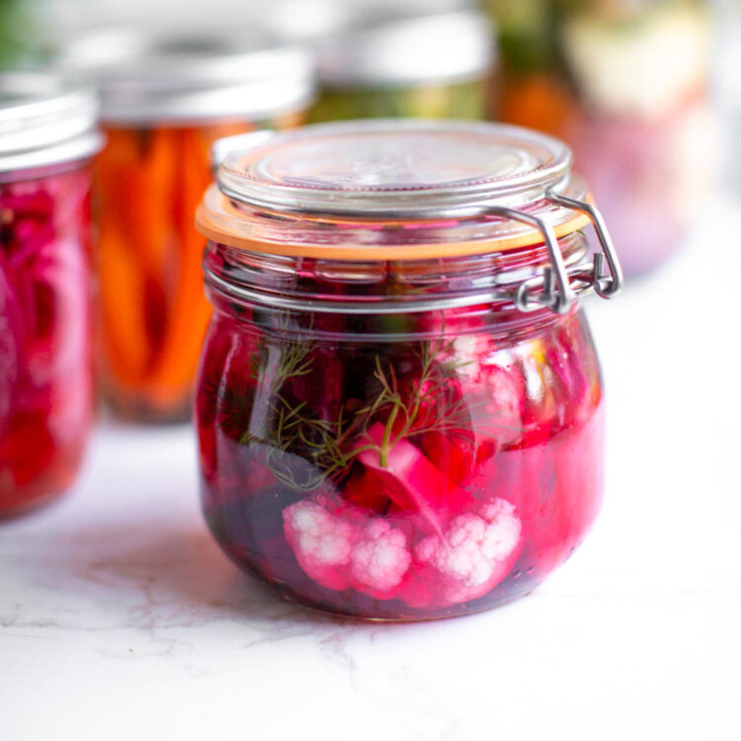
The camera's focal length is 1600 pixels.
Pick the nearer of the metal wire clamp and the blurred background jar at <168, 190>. The metal wire clamp.
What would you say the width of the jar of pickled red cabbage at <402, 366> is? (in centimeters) 9.8 centimetres.
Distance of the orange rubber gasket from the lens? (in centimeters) 38.3 centimetres.
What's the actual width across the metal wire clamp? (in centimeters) 2.8 centimetres.
